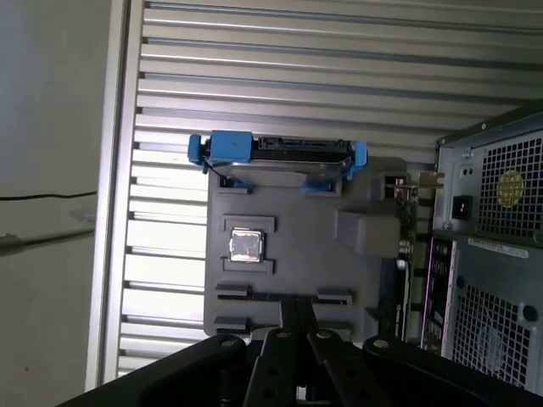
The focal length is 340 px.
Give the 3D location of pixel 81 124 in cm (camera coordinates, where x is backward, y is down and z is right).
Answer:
(-122.4, -30.5, -70.0)

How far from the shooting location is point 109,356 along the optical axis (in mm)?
382

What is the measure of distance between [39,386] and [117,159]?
1.30 m

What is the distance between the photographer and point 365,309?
36.6 cm

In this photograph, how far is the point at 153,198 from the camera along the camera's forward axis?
0.38 m

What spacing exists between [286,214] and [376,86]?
0.17 metres

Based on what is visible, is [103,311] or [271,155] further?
[103,311]

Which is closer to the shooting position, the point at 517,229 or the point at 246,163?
the point at 246,163

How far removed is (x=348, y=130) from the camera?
0.37 metres

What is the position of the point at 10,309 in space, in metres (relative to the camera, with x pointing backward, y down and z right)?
(-1.218, 0.375, -0.960)

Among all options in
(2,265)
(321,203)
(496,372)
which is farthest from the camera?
(2,265)

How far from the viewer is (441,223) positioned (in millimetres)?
363

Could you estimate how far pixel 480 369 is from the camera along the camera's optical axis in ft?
0.87

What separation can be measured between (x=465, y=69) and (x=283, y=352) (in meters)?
0.40

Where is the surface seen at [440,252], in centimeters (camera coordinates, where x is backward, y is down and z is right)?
(-34.2, 4.7, 17.3)

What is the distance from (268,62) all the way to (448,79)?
0.20m

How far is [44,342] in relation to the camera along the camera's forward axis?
121.8cm

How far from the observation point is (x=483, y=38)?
369 mm

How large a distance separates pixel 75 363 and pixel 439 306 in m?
1.33

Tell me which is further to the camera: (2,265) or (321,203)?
(2,265)

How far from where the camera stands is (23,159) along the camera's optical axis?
1230mm

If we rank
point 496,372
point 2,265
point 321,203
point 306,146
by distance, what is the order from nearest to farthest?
point 306,146 < point 496,372 < point 321,203 < point 2,265

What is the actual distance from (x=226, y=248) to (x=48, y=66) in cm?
128.9
